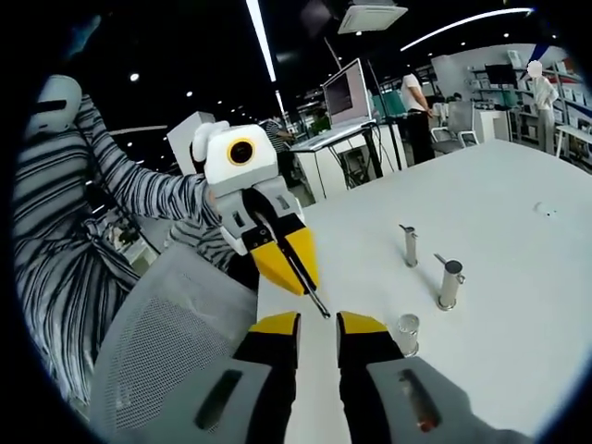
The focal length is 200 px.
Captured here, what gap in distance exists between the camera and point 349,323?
0.09 meters

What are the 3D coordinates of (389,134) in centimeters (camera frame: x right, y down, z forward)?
(85.8, -96.6, 177.0)

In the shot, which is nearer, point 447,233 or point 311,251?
point 311,251

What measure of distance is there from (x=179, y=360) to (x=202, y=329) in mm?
67

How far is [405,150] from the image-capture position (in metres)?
2.06

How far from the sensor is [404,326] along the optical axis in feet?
0.42

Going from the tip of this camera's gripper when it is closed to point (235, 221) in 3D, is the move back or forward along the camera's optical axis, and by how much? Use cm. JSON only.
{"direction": "forward", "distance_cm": 4.1}

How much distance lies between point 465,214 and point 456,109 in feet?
7.98

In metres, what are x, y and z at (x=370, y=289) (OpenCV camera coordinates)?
(0.086, 0.087, 0.250)

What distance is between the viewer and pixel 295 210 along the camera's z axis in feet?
0.58

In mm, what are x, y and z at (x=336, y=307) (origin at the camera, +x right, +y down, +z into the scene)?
(38, 109, 247)

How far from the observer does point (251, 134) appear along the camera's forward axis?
16.4 cm

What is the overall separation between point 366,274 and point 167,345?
312 millimetres

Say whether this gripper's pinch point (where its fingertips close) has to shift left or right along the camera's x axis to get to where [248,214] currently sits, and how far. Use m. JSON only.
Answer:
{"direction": "left", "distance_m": 0.059}

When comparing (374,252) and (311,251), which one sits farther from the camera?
(374,252)

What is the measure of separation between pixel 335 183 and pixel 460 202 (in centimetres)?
177.7

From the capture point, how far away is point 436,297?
194 millimetres

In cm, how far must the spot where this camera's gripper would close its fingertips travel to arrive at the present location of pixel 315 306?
14.5

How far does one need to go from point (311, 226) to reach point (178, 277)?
0.32 m

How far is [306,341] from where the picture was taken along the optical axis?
0.704 feet

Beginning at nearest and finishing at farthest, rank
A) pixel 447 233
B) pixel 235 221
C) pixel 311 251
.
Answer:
pixel 311 251, pixel 235 221, pixel 447 233

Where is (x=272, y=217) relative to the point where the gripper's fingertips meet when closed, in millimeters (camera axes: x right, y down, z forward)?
(-37, -70, 54)

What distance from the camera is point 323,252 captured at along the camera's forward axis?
36.9cm

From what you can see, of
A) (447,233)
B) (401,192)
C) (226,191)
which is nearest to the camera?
(226,191)

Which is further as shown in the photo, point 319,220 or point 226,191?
point 319,220

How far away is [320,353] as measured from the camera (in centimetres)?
19.3

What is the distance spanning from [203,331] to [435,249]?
381 mm
